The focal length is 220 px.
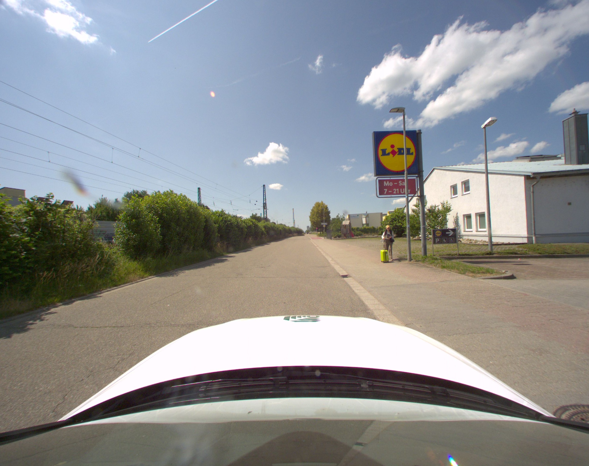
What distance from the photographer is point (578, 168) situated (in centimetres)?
1180

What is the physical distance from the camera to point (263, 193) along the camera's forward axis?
52.3m

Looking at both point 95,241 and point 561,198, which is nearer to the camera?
point 95,241

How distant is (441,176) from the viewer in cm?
2149

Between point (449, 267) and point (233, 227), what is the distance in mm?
16644

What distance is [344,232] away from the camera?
141 feet

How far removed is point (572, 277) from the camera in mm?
5684

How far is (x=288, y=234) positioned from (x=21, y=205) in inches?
2898

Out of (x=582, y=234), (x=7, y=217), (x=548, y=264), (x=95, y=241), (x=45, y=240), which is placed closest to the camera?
(x=7, y=217)

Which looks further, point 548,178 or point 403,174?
point 548,178

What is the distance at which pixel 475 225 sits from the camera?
16917mm

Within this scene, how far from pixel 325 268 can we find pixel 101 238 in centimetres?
777

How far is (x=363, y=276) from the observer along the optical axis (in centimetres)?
720

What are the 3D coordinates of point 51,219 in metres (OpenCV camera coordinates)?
(-6.79, -0.32, 6.05)

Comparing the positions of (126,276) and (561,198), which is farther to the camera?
(561,198)

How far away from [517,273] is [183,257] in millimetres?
12629

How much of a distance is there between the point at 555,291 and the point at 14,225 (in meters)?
11.8

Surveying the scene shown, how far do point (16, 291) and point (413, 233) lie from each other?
2834cm

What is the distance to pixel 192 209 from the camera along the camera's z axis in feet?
42.1

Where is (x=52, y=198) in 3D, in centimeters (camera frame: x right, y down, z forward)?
(-669, -89, 600)

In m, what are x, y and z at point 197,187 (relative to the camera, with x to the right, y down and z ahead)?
(-24.03, -10.43, 52.28)

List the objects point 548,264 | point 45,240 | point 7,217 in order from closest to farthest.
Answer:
1. point 7,217
2. point 45,240
3. point 548,264

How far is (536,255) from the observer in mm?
9714
